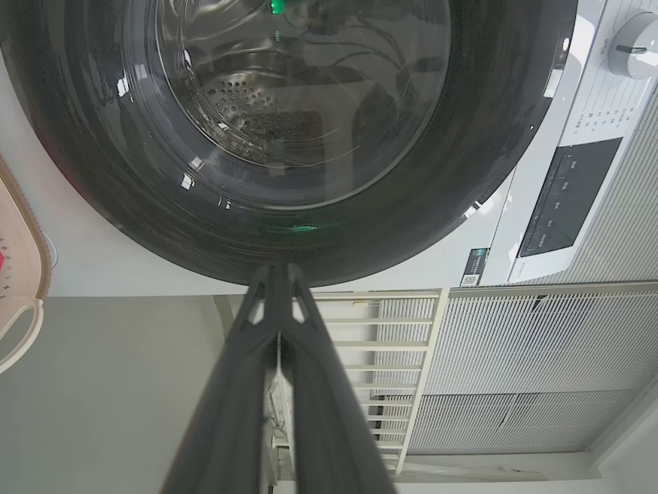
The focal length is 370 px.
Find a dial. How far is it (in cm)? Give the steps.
Pixel: (643, 34)
Edge pixels: (634, 78), (652, 13)
Size in pixels = √((652 − 634)² + (78 − 13)²) = 67 px
Real size ≈ 5.7 cm
Depth = focal length × real size / size in pixels = 370 × 5.7 / 67 = 31.5 cm
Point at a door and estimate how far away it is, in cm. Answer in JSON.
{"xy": [96, 177], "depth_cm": 40.1}
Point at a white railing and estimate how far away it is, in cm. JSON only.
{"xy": [398, 344], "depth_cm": 209.6}
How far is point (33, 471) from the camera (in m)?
0.62
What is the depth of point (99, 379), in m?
0.84
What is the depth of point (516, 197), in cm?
44.1
